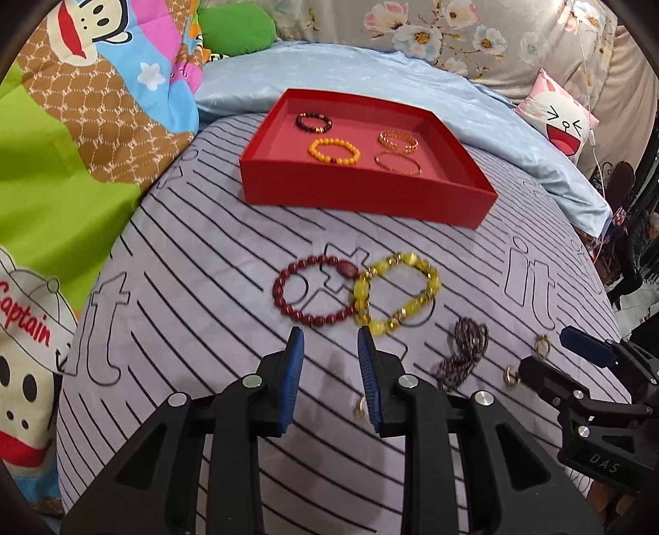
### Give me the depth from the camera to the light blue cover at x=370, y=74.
Looks like 19.7 inches.

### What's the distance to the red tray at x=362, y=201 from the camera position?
It's roughly 8.5 inches from the lens.

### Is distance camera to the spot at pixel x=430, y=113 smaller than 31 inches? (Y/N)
Y.

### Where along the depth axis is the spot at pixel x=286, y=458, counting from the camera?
Around 4.4 inches.

